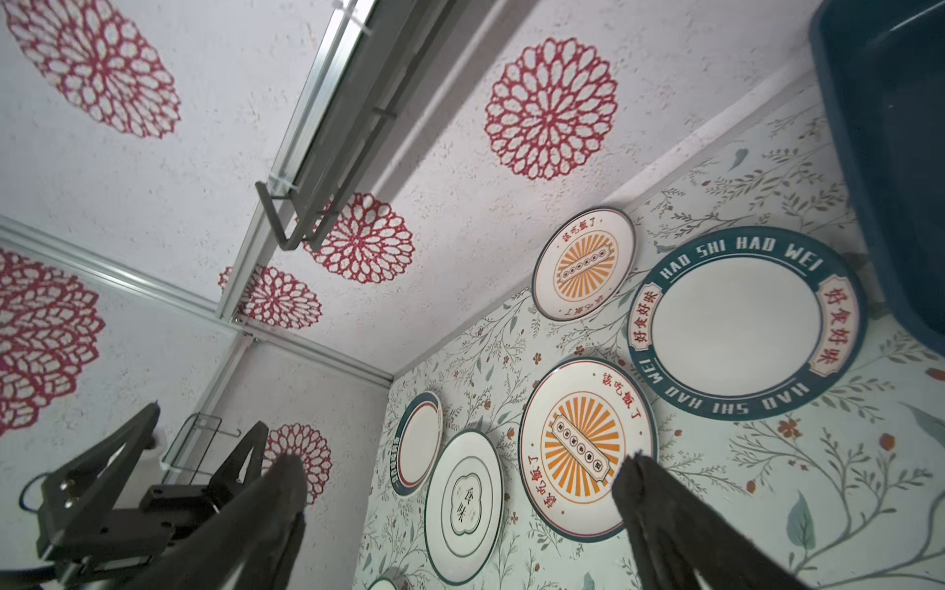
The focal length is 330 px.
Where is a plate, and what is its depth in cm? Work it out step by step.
Location: (746, 320)
Opposite edges: (746, 227), (746, 420)
Apparent span = 420 - 227 = 193 px
Actual span ≈ 17.4 cm
Distance from the camera = focal length × actual span / apparent span = 330 × 17.4 / 193 = 29.8 cm
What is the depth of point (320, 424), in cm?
79.5
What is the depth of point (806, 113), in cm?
34.4
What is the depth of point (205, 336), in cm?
72.2
